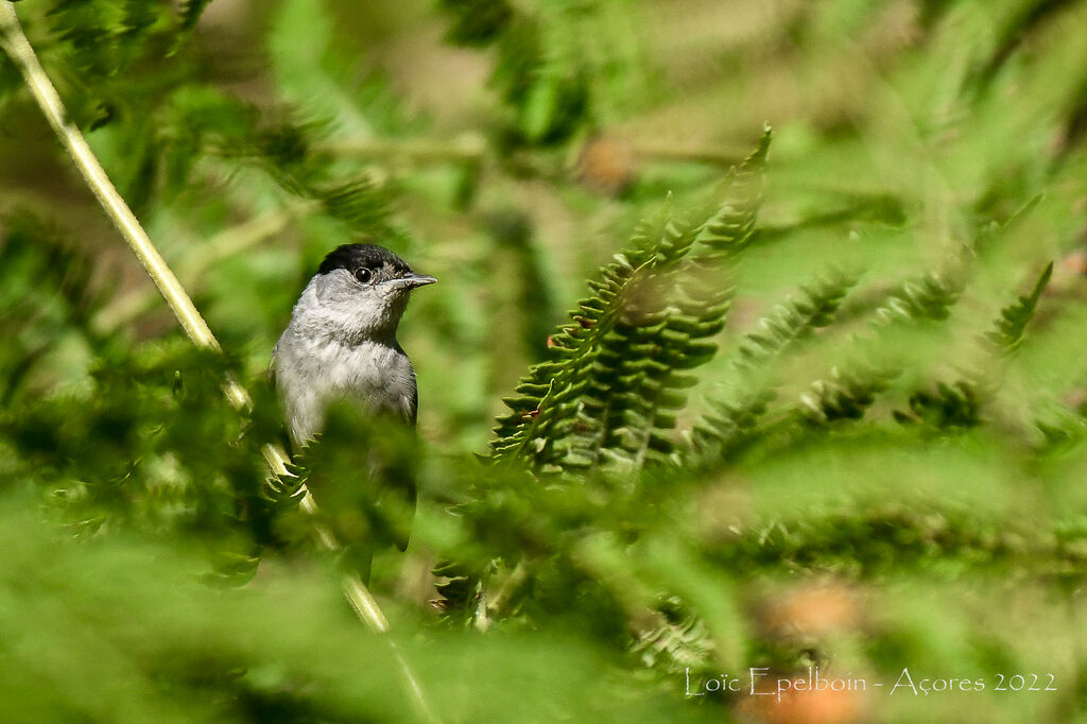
the spot at (731,122) depth from viewpoint (centimeters): 35.8
sensor-to-small bird distance (centimeters): 46.2
the spot at (282,528)/the spot at (22,295) closer to camera: spot at (282,528)
point-to-point distance the spot at (282,528)–the small bird seen at (348,342) (centimeters): 21.8
range to the spot at (874,17) (centimeters): 35.9
Euclidean distance the spot at (22,295) to the spot at (874,17) (centimeters): 20.3
